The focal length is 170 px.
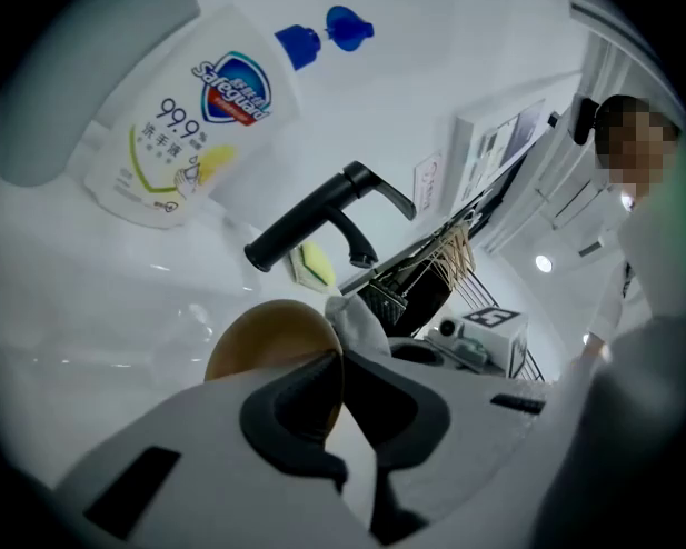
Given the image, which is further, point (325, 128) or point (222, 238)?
point (325, 128)

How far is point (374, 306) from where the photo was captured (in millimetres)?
660

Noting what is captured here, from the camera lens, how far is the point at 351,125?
0.696 ft

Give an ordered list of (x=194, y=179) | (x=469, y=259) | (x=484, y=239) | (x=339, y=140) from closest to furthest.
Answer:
(x=194, y=179) < (x=339, y=140) < (x=469, y=259) < (x=484, y=239)

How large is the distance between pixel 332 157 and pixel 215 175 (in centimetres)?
21.5

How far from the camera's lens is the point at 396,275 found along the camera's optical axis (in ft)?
2.315

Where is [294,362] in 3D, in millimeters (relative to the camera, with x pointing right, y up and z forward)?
(-27, -50, 87)

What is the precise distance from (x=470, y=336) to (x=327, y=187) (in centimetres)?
22.7

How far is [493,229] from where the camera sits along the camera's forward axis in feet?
12.638

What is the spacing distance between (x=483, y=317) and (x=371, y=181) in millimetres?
202

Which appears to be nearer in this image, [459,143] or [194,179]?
[194,179]

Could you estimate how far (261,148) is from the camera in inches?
6.92

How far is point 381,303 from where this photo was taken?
0.662m

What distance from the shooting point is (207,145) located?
6.6 centimetres

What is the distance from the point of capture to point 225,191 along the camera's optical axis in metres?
0.191

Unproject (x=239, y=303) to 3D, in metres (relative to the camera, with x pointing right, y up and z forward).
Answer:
(-0.108, -0.031, 0.158)

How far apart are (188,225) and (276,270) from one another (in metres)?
0.132
